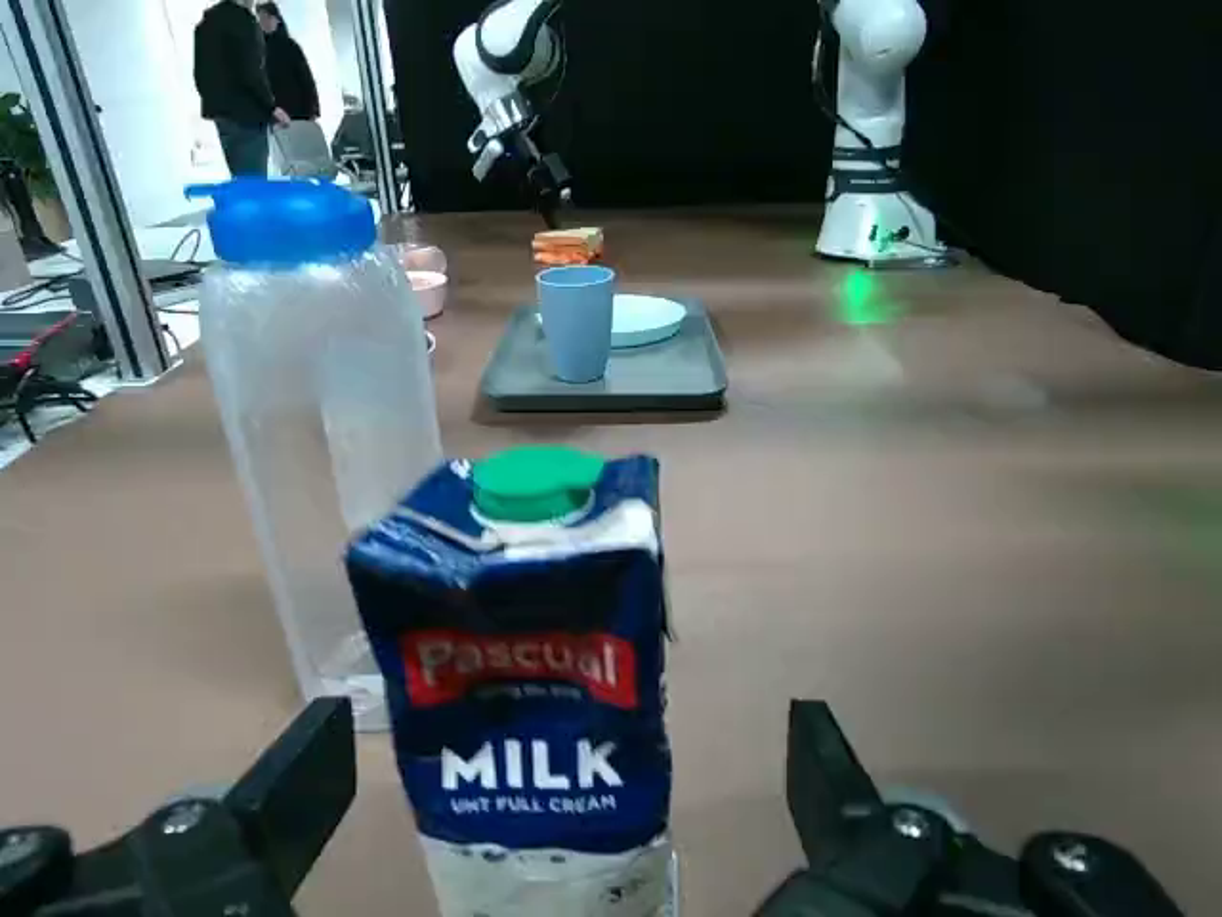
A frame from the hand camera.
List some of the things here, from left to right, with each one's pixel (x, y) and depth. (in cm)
- clear plastic bottle: [317, 360]; 28.5 cm
- pink bowl: [428, 287]; 101.3 cm
- blue milk carton: [512, 608]; 15.8 cm
- blue cup: [575, 304]; 72.2 cm
- white plate: [638, 321]; 87.6 cm
- gray tray: [686, 371]; 78.6 cm

